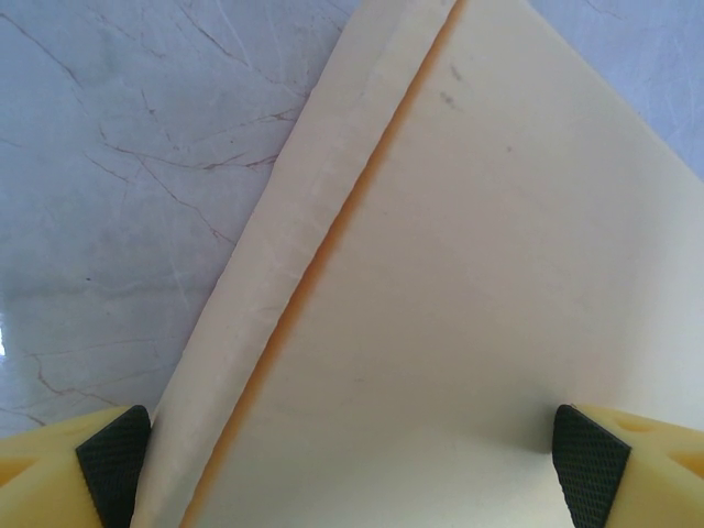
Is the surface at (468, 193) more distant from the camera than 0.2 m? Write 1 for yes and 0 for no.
0
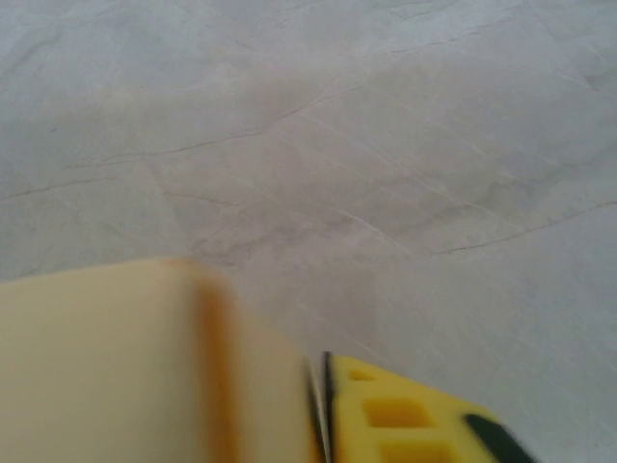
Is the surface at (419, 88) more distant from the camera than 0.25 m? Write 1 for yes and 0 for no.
0
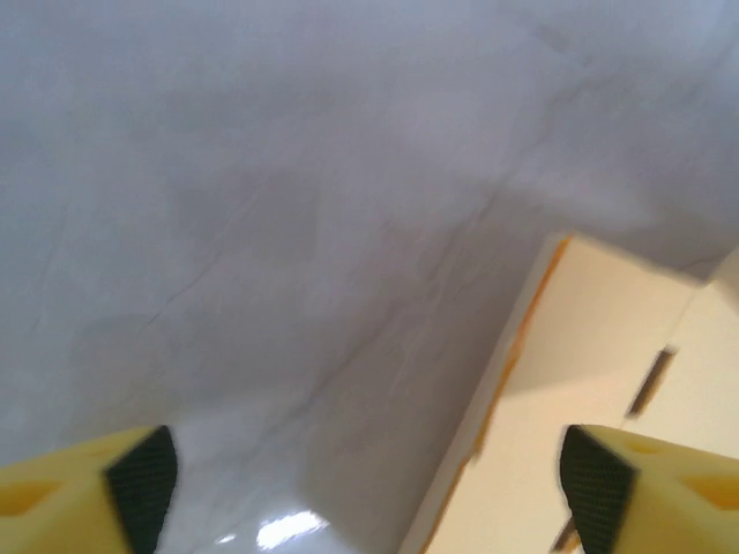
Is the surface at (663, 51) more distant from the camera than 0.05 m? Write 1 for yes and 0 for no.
1
